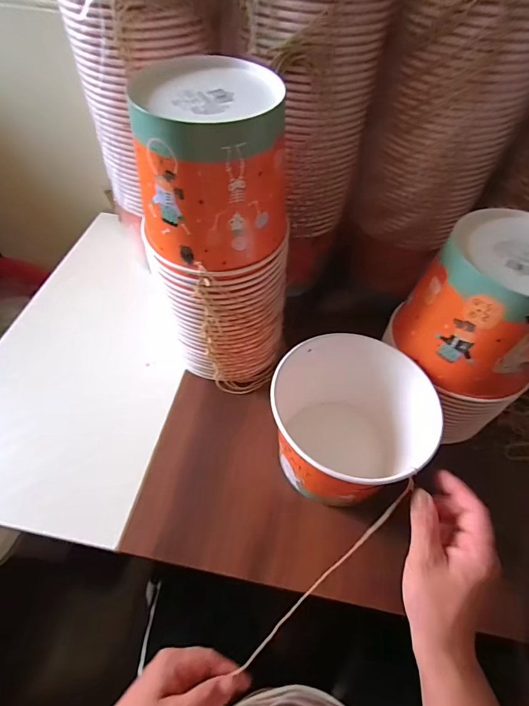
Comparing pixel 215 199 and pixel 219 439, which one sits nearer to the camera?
pixel 215 199

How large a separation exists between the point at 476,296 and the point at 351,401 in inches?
8.59

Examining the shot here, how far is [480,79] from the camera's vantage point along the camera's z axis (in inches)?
14.50

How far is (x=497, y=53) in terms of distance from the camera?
351 millimetres

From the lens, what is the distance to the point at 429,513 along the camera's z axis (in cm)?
31.7

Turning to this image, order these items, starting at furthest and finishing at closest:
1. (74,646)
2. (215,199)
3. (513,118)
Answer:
(74,646), (513,118), (215,199)

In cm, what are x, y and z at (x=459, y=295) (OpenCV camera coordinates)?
(17.7, -5.2, 34.5)

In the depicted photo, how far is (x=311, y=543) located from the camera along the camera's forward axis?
0.417 m

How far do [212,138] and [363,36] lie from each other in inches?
8.13

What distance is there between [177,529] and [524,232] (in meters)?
0.468

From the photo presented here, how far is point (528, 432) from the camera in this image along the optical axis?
0.482 m

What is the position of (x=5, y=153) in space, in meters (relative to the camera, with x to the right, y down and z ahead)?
(-0.691, -0.531, 1.010)

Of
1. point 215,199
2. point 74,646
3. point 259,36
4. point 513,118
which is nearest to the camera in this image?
point 215,199

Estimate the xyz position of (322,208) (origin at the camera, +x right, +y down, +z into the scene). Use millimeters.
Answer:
(79, -196, 514)

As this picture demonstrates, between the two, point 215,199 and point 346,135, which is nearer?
point 215,199

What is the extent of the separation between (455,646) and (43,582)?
1.206 metres

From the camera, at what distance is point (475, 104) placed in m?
0.384

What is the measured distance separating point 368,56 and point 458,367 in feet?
1.101

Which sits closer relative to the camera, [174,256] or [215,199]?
[215,199]

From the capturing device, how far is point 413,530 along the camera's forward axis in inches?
12.52

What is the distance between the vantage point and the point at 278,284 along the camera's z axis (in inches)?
18.19

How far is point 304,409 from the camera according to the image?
50.8 cm

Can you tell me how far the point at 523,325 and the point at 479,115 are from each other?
233 millimetres
